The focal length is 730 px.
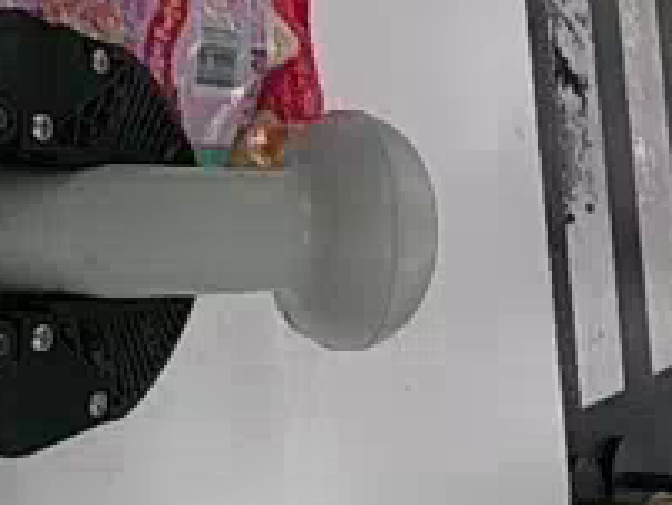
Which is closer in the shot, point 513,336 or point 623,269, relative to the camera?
point 513,336

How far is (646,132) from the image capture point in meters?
3.097

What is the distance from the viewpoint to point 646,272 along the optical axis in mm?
2945

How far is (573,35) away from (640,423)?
151.0 centimetres

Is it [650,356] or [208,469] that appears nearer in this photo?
[208,469]

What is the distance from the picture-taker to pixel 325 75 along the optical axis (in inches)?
15.78

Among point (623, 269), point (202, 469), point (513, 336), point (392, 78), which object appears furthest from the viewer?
point (623, 269)

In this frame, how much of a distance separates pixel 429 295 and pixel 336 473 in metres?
0.127

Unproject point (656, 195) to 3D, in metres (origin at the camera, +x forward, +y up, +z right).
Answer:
(3.132, 0.256, 1.448)

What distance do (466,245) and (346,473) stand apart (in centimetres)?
17.8

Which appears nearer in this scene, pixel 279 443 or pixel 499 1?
pixel 279 443

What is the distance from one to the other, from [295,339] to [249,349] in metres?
0.030

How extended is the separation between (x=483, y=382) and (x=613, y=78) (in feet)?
8.794

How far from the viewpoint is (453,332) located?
0.470 meters

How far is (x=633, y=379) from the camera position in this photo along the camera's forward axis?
2.737m

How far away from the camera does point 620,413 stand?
2.612 metres

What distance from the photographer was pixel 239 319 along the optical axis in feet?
1.127

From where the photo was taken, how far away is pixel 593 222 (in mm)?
2554

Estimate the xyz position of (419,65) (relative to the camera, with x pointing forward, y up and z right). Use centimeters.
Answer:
(46.7, 12.2, 5.5)

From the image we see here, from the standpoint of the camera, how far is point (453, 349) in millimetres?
468

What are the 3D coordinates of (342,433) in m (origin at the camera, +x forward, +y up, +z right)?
(0.388, -0.095, 0.005)

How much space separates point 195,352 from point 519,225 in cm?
30.7

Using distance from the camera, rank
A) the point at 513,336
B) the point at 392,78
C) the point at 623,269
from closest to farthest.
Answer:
the point at 392,78 → the point at 513,336 → the point at 623,269
